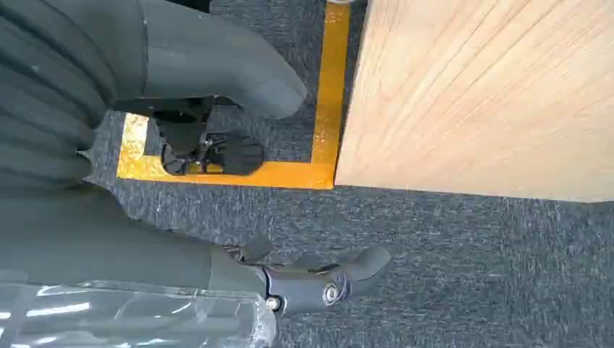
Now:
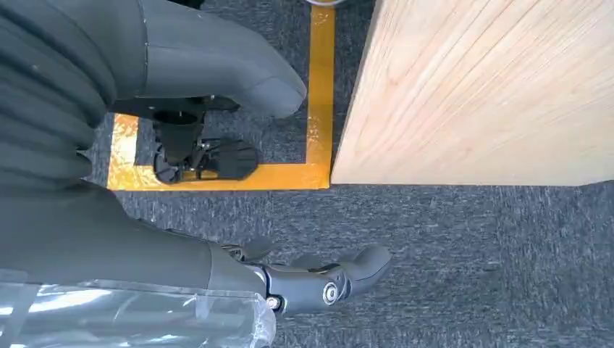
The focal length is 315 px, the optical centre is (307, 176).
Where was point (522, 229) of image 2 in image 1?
[527, 243]
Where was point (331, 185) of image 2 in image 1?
[334, 186]
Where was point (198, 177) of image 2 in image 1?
[204, 171]
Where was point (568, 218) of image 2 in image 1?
[576, 235]
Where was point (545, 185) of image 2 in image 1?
[555, 199]
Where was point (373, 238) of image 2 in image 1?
[373, 242]
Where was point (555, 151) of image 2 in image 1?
[563, 169]
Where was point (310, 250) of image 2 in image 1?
[310, 249]
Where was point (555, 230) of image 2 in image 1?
[562, 246]
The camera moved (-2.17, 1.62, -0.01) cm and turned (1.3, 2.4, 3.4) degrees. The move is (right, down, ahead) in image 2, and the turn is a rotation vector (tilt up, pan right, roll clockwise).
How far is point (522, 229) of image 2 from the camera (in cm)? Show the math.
In image 1: (527, 243)
Lens distortion: small
Without the rotation = (527, 243) rotated by (-1.3, -2.4, -3.4) degrees = (513, 236)
Disparity in x = 513 - 522 = -9 px, too small to triangulate
Estimated depth ≈ 72.6 cm
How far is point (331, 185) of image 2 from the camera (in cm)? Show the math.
In image 1: (334, 186)
Lens distortion: small
Without the rotation = (334, 186) rotated by (-1.3, -2.4, -3.4) degrees = (322, 192)
Disparity in x = 322 - 331 = -9 px, too small to triangulate
Estimated depth ≈ 75.8 cm
